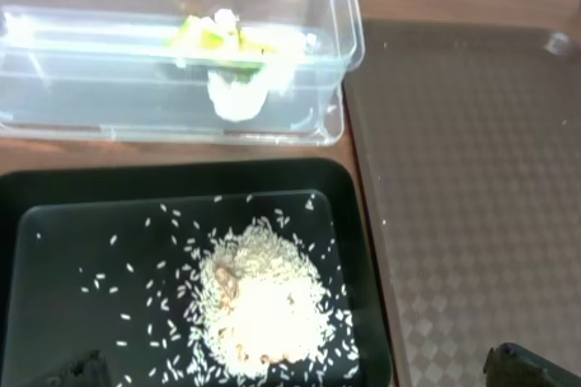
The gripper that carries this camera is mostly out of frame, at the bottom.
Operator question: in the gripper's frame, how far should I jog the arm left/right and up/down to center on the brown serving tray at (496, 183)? 19.3 centimeters to the right and 6.9 centimeters down
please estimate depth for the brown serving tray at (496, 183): 39.5 centimeters
